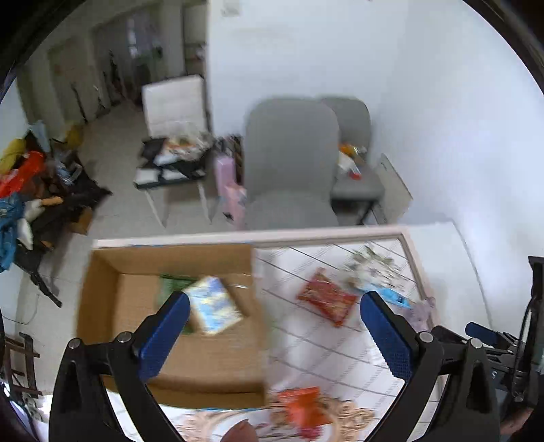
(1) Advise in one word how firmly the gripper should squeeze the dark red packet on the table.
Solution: Gently
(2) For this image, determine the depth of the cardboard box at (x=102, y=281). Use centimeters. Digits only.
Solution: 30
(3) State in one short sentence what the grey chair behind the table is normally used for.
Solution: It is used for sitting on.
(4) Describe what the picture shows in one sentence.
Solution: A black two-fingered gripper reaches over a white table holding an open brown box and several small colourful packets, with chairs and cluttered furniture in the room behind.
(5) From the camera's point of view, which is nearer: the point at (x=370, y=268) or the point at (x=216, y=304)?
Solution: point at (x=216, y=304)
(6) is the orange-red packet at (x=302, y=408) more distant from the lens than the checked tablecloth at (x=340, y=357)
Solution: no
